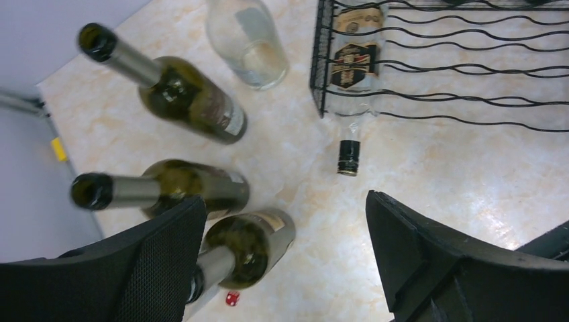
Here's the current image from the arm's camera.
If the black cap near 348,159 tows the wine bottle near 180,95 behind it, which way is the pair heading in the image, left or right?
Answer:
right
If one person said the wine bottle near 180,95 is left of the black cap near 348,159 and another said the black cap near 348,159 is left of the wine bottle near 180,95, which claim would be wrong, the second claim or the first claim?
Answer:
the second claim
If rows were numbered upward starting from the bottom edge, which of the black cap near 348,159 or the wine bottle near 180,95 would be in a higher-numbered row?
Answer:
the wine bottle
